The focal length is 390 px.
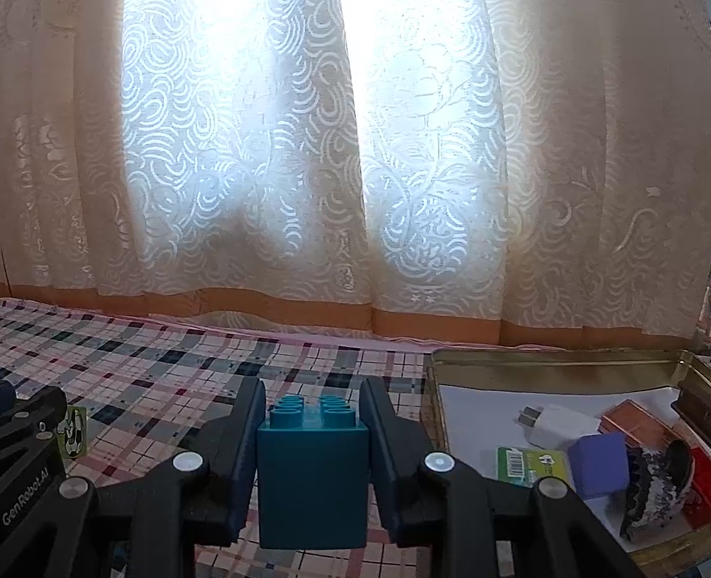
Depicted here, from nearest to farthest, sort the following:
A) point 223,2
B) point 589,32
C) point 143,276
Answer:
point 589,32 < point 223,2 < point 143,276

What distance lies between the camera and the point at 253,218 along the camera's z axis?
413 mm

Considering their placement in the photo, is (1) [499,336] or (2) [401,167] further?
(1) [499,336]

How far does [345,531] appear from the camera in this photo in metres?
0.098

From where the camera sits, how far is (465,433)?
10.05 inches

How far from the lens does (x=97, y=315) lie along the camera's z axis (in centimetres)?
42.1

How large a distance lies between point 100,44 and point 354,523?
1.634ft

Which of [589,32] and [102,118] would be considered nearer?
[589,32]

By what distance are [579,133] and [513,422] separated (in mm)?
280

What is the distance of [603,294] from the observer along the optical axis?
1.237ft

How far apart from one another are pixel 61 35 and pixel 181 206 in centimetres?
31.8

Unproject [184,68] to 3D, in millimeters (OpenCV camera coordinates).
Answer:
(-182, -247, 347)

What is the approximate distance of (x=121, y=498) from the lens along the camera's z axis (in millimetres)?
62

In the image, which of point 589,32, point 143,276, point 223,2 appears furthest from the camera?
point 143,276

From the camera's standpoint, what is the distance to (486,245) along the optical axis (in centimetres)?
36.8

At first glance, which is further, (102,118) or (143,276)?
(143,276)

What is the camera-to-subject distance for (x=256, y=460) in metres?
0.095

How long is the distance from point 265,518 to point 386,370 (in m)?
0.265

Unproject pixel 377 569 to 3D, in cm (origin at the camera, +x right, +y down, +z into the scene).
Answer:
(1.6, 14.2, 15.9)

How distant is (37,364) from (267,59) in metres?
0.401

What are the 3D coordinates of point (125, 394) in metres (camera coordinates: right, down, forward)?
(-0.198, 0.093, 0.283)

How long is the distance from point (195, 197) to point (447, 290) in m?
0.297

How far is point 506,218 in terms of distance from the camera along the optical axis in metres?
0.360
